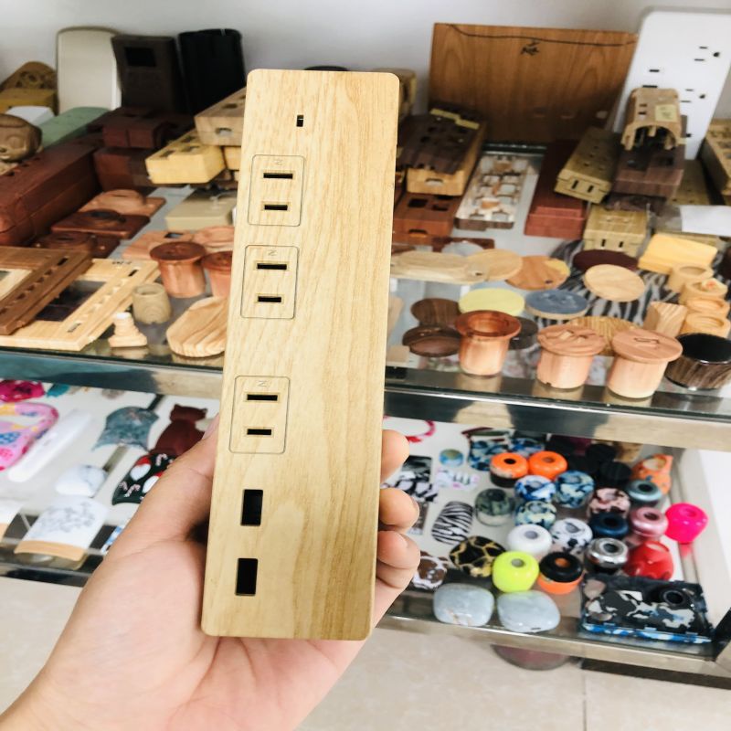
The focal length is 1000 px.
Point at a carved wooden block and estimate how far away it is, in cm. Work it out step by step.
Position in the image: (553, 202)
Edge pixels: (554, 143), (556, 238)
Apparent size = √((556 - 554)² + (238 - 143)²) = 95 px
Real size ≈ 8.9 cm
Depth = focal length × real size / apparent size = 1000 × 8.9 / 95 = 93.7 cm
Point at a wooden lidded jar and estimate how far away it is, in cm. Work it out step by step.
Position in the image: (640, 362)
Edge pixels: (615, 392), (662, 334)
Apparent size = √((662 - 615)² + (392 - 334)²) = 75 px
Real size ≈ 5.8 cm
Depth = focal length × real size / apparent size = 1000 × 5.8 / 75 = 77.3 cm
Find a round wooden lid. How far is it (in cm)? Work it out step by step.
Position in the image: (646, 346)
Edge pixels: (611, 341), (682, 351)
Apparent size = √((682 - 611)² + (351 - 341)²) = 72 px
Real size ≈ 5.6 cm
Depth = focal length × real size / apparent size = 1000 × 5.6 / 72 = 77.8 cm
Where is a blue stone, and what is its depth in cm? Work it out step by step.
Position in the image: (463, 605)
Edge pixels: (434, 601), (492, 608)
Apparent size = √((492 - 434)² + (608 - 601)²) = 58 px
Real size ≈ 5.8 cm
Depth = focal length × real size / apparent size = 1000 × 5.8 / 58 = 100.0 cm
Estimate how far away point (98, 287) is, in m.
0.90
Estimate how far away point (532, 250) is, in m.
0.93
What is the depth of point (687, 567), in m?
1.04
